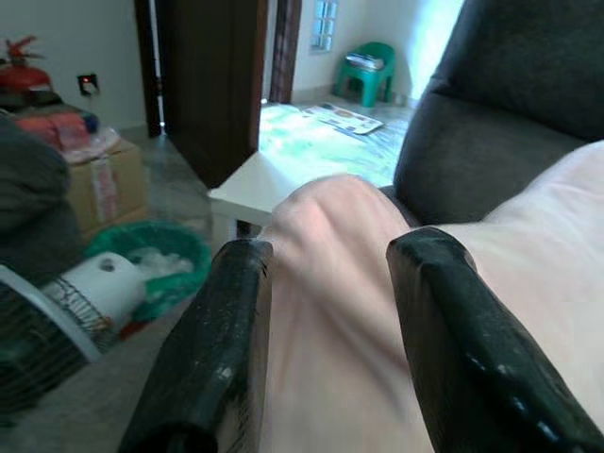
| point (135, 153) observed depth | 38 inches |
| distance camera to point (28, 327) | 20 inches |
| camera distance point (254, 186) minus point (239, 315) | 37 inches |
| depth excess of point (105, 184) over point (491, 66) | 15 inches |
| depth reading for point (150, 255) | 37 inches |
| d(point (150, 255), point (254, 186)) | 12 inches |
| measured distance point (28, 327) to point (135, 153) | 22 inches |
